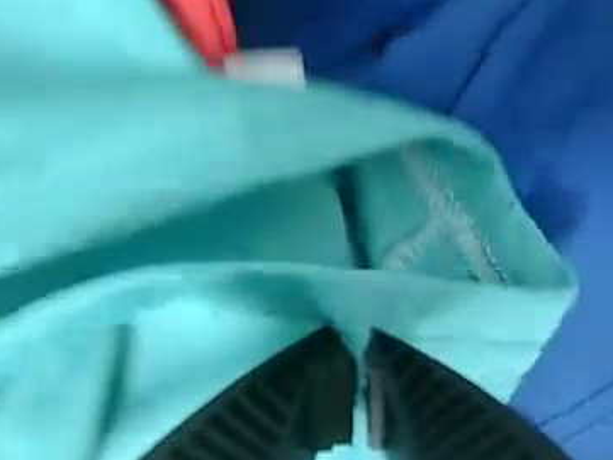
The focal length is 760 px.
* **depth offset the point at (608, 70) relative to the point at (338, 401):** 3 centimeters
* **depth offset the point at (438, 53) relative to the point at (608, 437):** -2 centimeters
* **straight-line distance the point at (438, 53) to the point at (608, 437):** 10 centimeters
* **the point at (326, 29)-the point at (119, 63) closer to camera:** the point at (119, 63)
